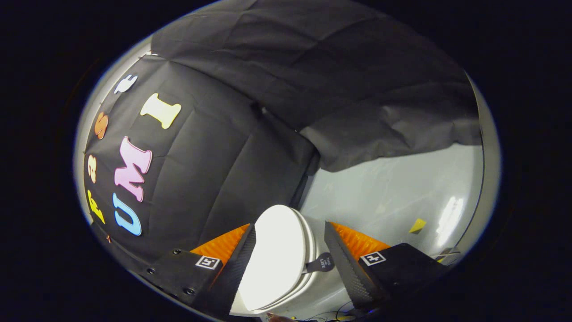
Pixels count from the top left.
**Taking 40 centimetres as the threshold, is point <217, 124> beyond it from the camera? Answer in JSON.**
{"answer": true}

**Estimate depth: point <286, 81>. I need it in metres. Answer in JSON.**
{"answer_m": 0.516}

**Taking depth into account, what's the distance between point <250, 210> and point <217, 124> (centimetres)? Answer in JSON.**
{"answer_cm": 53.2}

